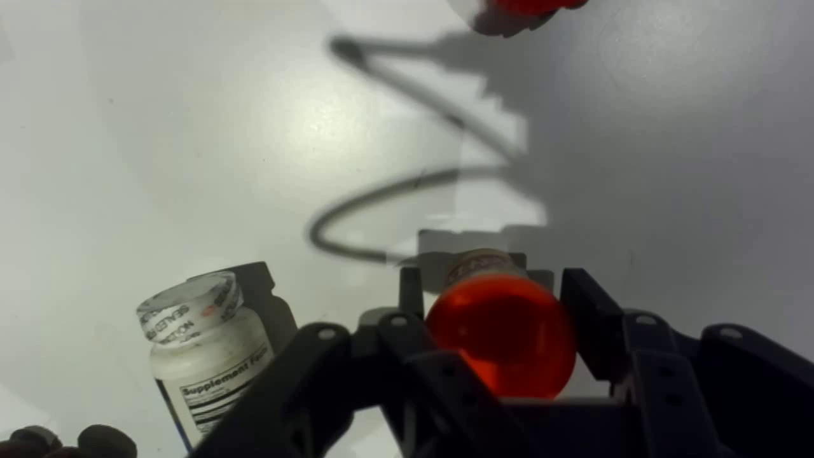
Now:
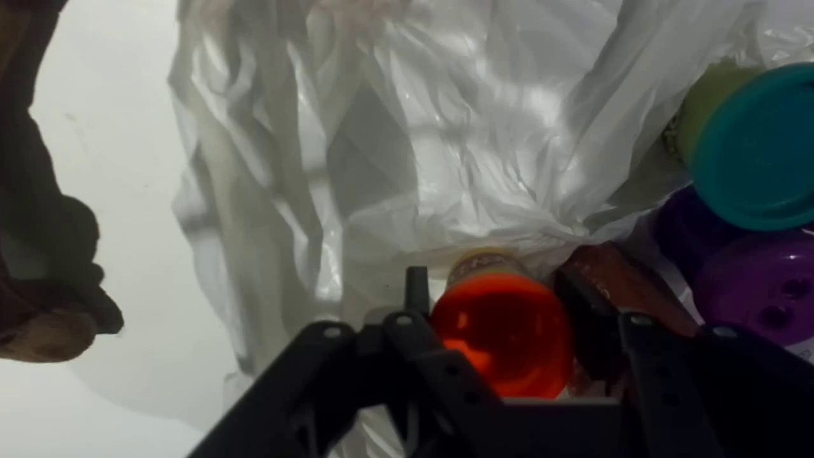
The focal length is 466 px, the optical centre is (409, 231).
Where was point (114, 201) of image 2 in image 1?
out of view
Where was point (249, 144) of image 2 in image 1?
out of view
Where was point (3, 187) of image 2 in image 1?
out of view
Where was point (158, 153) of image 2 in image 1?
out of view
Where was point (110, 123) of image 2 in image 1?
out of view
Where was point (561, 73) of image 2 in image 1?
out of view
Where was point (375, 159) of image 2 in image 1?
out of view
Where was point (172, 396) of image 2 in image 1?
out of view
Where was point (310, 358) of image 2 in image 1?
on the gripper
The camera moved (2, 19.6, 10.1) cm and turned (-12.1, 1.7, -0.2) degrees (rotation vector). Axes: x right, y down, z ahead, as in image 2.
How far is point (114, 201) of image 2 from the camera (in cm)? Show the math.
In image 1: out of view, so can't triangulate
Depth ≈ 22.5 cm
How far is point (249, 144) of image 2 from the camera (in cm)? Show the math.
In image 1: out of view, so can't triangulate
Depth ≈ 10.8 cm
